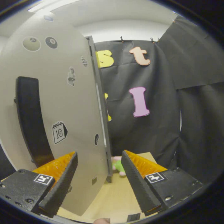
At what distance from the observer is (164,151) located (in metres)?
0.920

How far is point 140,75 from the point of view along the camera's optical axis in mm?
863

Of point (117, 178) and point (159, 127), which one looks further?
point (159, 127)

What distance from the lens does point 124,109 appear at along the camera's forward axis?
0.951m

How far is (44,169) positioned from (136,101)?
914mm

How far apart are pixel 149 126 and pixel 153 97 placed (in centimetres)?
31.2

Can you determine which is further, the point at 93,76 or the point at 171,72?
the point at 171,72

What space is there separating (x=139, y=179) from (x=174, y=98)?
980mm

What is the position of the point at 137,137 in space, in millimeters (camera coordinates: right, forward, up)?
(268, 979, -301)

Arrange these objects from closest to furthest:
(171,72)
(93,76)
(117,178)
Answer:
(93,76), (117,178), (171,72)

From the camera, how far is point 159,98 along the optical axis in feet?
2.846

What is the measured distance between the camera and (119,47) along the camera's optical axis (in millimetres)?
850

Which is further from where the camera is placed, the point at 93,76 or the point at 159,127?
the point at 159,127

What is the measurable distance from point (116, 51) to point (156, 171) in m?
1.106

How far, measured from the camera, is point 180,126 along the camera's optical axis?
840mm

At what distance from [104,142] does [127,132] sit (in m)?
0.579

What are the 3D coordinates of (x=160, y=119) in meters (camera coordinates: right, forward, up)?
(0.476, 0.900, -0.081)

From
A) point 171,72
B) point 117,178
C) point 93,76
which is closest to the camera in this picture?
point 93,76

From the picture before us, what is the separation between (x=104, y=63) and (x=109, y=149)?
87.7cm

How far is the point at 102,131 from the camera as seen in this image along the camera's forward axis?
432 mm

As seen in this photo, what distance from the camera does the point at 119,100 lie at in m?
0.942

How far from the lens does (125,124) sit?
973mm

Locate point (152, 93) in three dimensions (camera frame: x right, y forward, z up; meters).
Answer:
(0.383, 0.873, 0.193)
